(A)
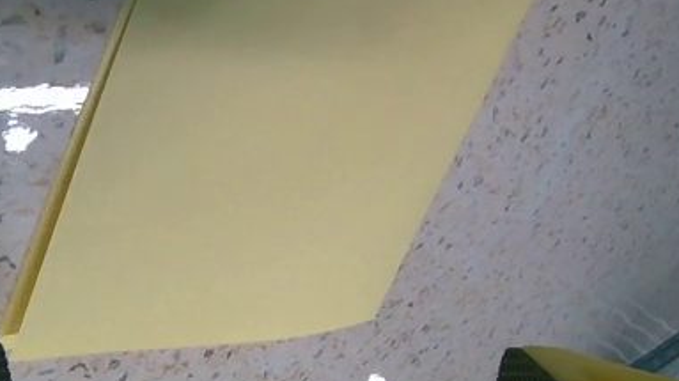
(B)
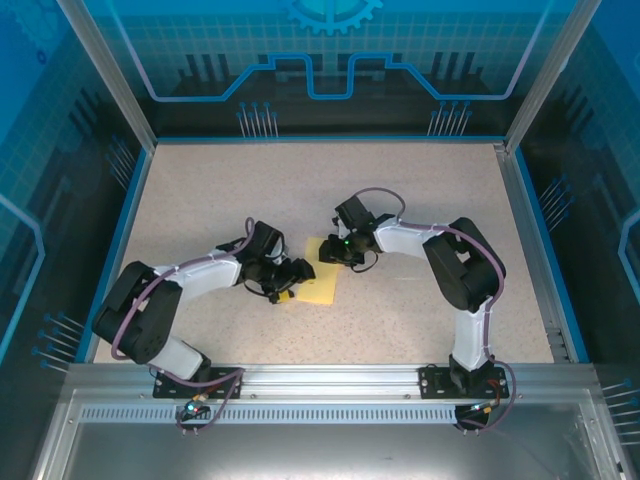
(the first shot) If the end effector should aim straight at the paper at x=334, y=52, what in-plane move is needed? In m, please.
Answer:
right by 0.014 m and up by 0.029 m
